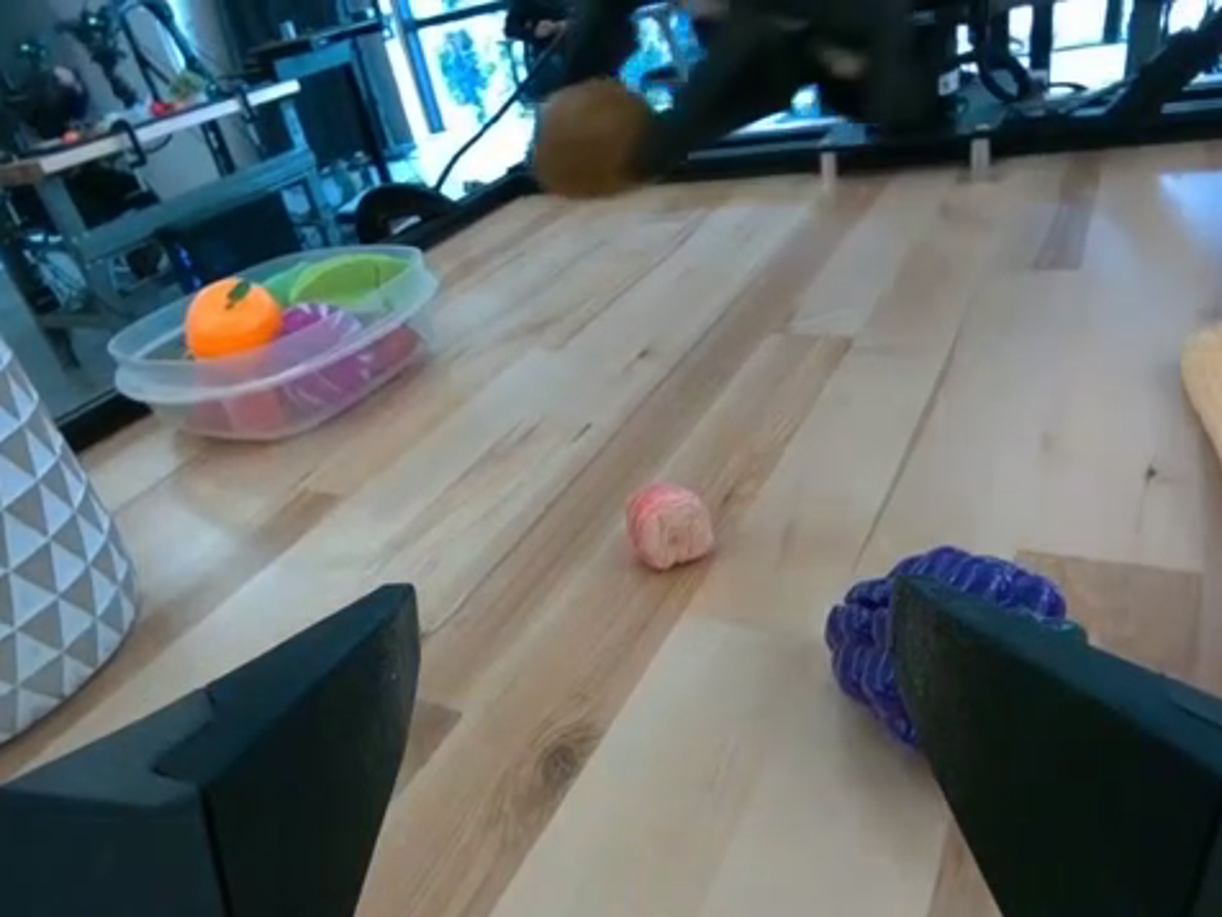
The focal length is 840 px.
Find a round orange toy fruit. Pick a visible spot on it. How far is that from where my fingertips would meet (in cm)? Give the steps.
Where the fingertips would meet: at (650, 617), depth ~ 11.0 cm
Round orange toy fruit: at (596, 114), depth ~ 33.4 cm
Forward = object depth - fingertip depth = 33.4 - 11.0 = 22.4 cm
Right of the fingertips ~ -0.1 cm
Down from the fingertips ~ -16.3 cm
Distance = sqrt(forward**2 + right**2 + down**2) = sqrt(22.4**2 + (-0.1)**2 + (-16.3)**2) = 27.7 cm
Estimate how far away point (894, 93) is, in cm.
32.5
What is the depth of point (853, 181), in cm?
60.8
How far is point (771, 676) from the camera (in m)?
0.232
